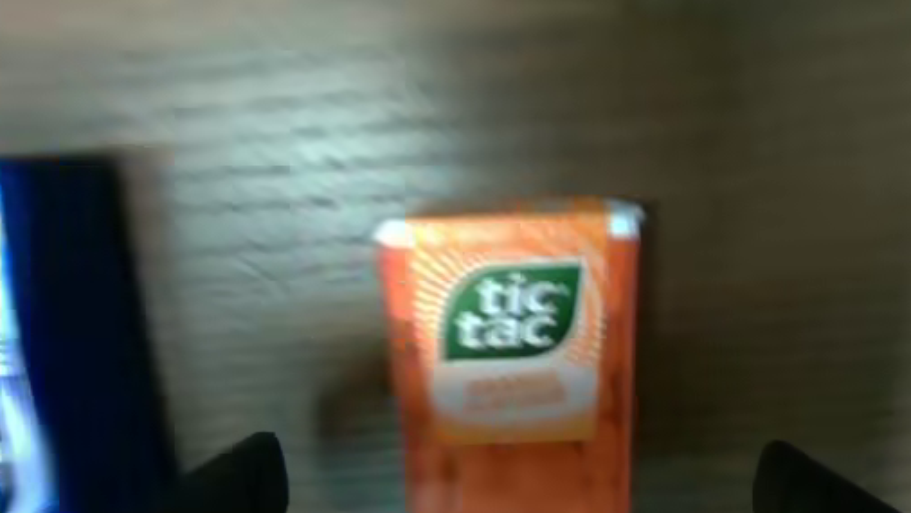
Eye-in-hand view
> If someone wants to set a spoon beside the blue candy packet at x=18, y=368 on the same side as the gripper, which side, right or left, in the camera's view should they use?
Right.
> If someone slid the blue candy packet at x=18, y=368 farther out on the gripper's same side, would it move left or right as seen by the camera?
Left.
